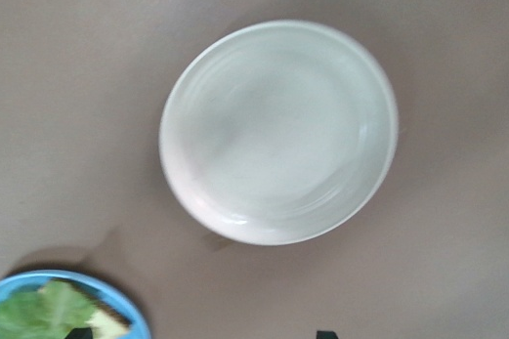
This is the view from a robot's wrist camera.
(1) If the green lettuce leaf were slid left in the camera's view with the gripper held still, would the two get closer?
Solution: no
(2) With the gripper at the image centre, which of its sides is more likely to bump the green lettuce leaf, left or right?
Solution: left
